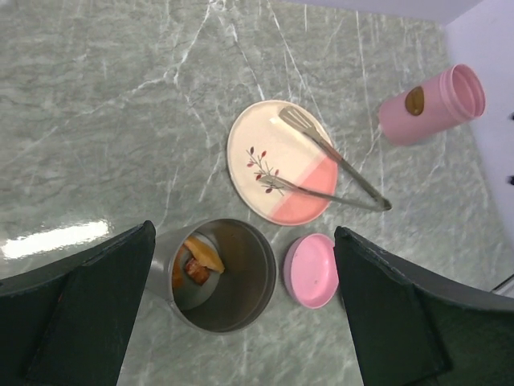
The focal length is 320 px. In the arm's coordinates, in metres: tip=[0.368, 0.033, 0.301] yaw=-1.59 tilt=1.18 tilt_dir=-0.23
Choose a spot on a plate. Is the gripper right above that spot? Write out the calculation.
Plate: at (265, 146)
Where the gripper would land: (177, 250)
Error right in the picture ≈ 0.160 m
Error up in the picture ≈ 0.181 m
Picture right, in the arm's axes = (cos(yaw), sin(yaw)) = (cos(-1.59), sin(-1.59)) = (-0.019, -1.000)
Picture up, in the arm's axes = (-sin(yaw), cos(yaw)) = (1.000, -0.019)
Move = error right × picture right + error up × picture up = 0.160 × (-0.019, -1.000) + 0.181 × (1.000, -0.019) = (0.178, -0.163) m
New position = tip + move = (0.368, 0.033) + (0.178, -0.163) = (0.546, -0.130) m
Distance to move = √(0.178² + (-0.163)²) = 0.241 m
Lined up (within 0.02 m)? 0.241 ≥ 0.02, so no
